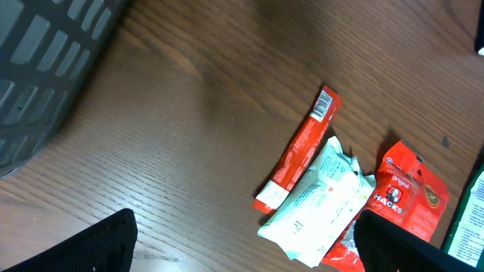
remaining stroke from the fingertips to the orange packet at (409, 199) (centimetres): 14.2
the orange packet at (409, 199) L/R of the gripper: right
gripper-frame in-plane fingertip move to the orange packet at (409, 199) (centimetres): 18.4 to the right, 10.9 down
